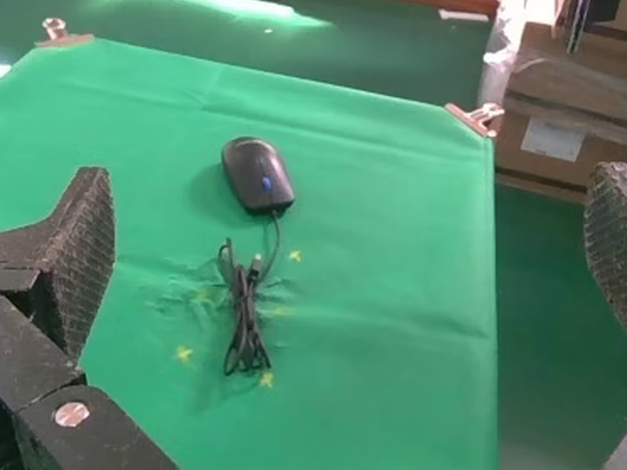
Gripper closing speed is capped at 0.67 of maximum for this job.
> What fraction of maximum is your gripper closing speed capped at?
0.67 of maximum
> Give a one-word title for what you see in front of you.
Mouse
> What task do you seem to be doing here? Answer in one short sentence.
I seem to be reaching to pick up the computer mouse or its bundled cable.
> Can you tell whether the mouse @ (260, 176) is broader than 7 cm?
No
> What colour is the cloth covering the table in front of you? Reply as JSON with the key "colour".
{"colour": "green"}
